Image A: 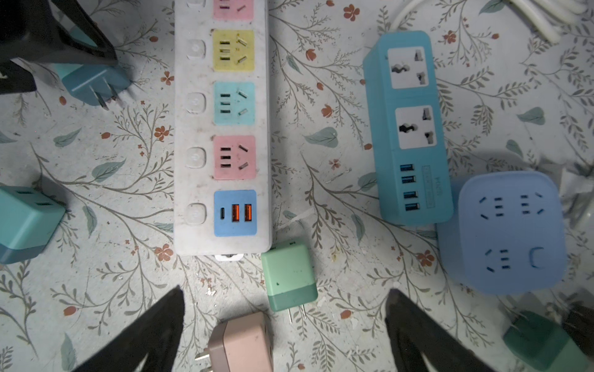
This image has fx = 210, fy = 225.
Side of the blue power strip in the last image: right.
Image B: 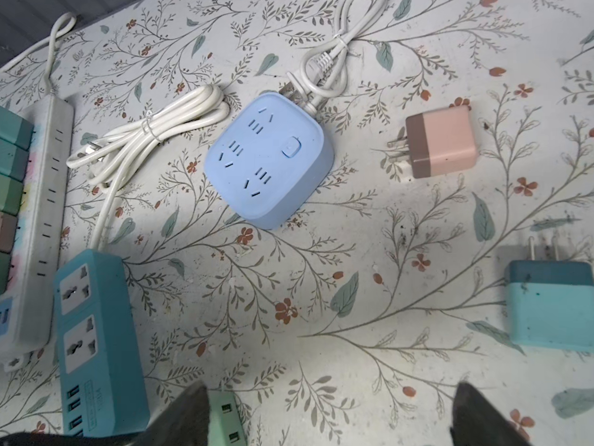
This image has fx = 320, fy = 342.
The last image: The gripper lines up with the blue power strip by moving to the left.
